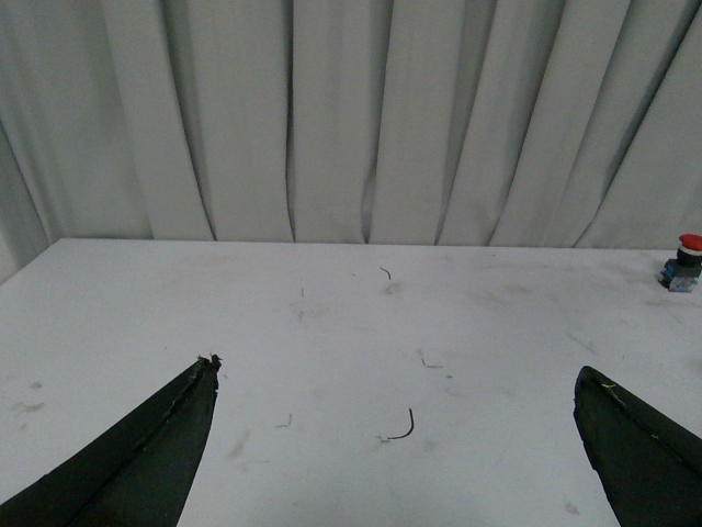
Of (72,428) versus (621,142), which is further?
(621,142)

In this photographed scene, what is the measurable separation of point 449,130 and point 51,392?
21.51 inches

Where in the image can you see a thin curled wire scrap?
[410, 430]

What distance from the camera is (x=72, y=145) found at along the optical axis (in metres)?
0.593

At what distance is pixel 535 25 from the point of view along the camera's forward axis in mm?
521

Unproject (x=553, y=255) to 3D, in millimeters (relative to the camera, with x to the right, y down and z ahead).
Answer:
(321, -23, 693)

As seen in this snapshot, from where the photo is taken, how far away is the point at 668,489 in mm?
74

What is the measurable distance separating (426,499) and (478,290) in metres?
0.322

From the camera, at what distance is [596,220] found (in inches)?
26.59

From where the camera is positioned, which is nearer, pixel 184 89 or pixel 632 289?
pixel 184 89

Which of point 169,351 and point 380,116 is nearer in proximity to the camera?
point 169,351

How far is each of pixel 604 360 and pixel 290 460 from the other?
1.195 feet

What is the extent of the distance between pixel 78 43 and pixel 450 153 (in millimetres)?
487

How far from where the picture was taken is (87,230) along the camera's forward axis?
68.0 cm

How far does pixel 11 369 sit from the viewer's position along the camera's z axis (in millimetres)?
448

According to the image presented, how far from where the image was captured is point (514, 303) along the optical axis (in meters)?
0.579

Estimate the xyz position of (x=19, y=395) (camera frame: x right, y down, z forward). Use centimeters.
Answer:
(-32.0, 12.1, 41.7)

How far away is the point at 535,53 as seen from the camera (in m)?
0.541
